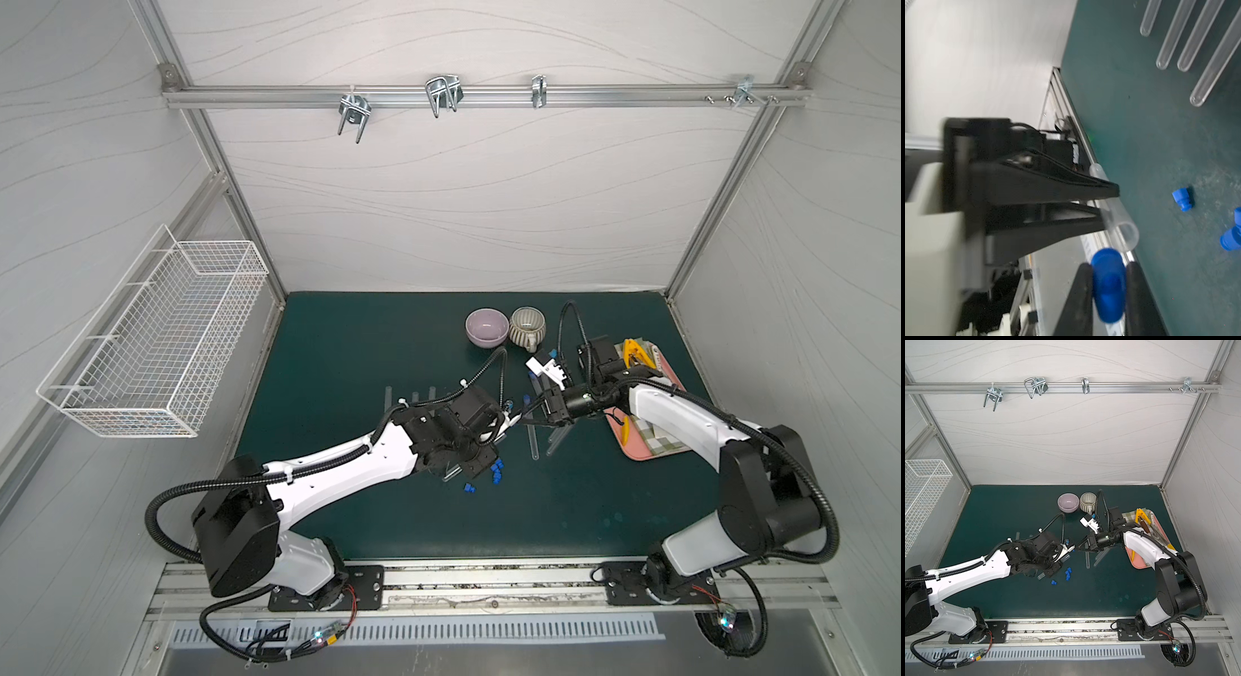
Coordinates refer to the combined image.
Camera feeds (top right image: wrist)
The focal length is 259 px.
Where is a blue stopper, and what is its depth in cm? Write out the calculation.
Pixel: (1109, 286)
Edges: (1093, 287), (1125, 284)
Size in the image = √((1125 - 1093)² + (287 - 284)²) = 32 px
Actual size ≈ 1.1 cm
Depth = focal length · actual size / size in the image = 259 · 1.1 / 32 = 8.9 cm
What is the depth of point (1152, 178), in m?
0.328
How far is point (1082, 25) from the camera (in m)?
0.580
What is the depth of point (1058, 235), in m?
0.153
